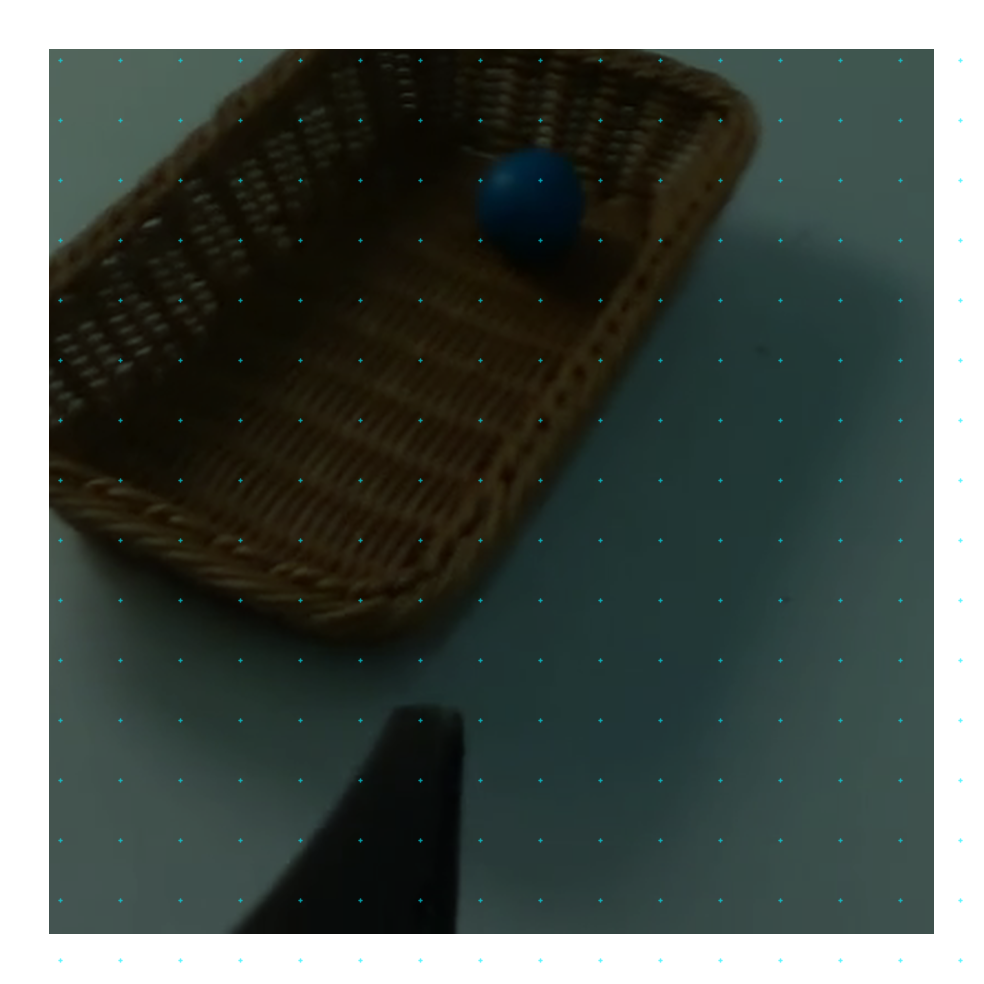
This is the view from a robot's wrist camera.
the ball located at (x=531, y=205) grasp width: 0.04 m
